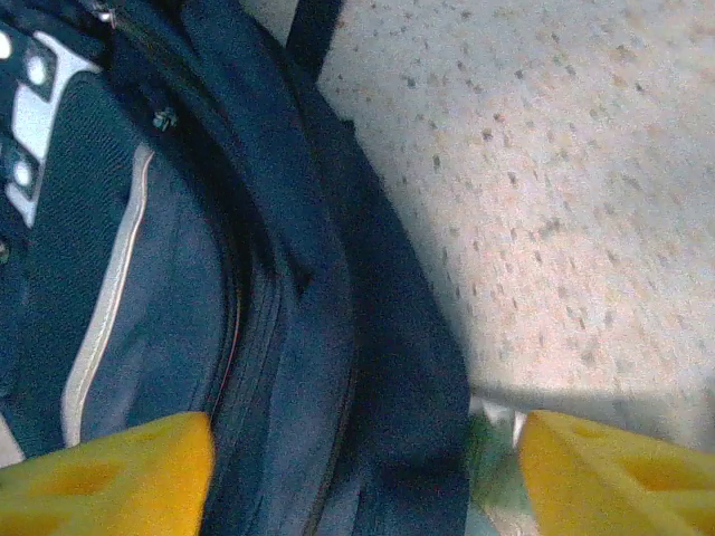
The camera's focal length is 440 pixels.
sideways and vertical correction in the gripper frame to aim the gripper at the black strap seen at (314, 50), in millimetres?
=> Left 21 mm / up 75 mm
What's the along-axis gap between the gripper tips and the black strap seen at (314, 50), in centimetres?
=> About 13.9 cm
